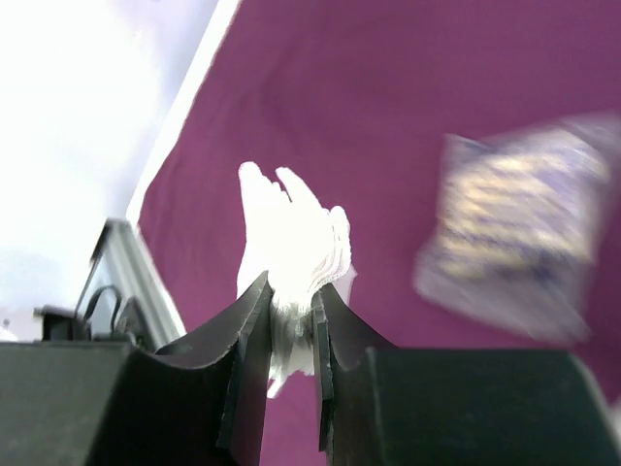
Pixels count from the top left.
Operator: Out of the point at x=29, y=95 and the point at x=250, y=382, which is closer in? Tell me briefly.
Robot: The point at x=250, y=382, I think.
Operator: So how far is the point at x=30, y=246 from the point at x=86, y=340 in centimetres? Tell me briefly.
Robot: Around 33.4 cm.
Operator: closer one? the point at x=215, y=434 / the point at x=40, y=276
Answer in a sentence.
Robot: The point at x=215, y=434 is nearer.
